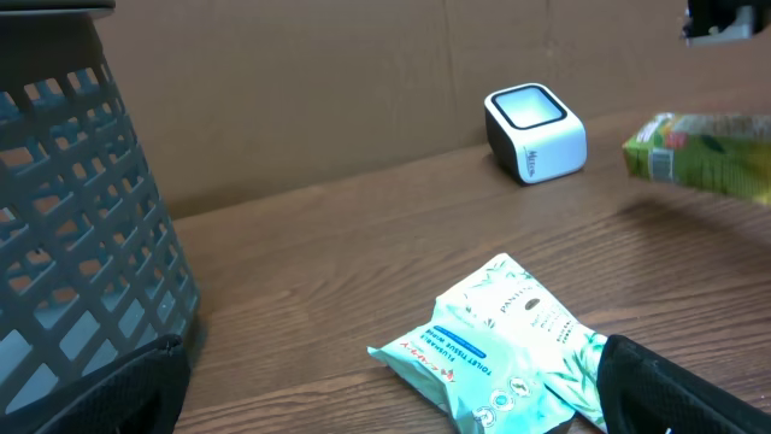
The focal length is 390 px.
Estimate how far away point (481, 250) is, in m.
0.394
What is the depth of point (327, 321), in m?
0.354
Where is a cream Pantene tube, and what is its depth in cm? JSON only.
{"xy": [499, 297], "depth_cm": 29.2}
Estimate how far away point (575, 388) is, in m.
0.223
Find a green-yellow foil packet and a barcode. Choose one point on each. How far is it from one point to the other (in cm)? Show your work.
Green-yellow foil packet: pixel (700, 151), depth: about 31.6 cm
Barcode: pixel (663, 156), depth: about 34.0 cm
Gap across the image: about 1.4 cm
Depth gap = 34.0 - 31.6 = 2.4 cm
Total distance = sqrt(gap across the image^2 + depth gap^2) = sqrt(1.4^2 + 2.4^2) = 2.8 cm
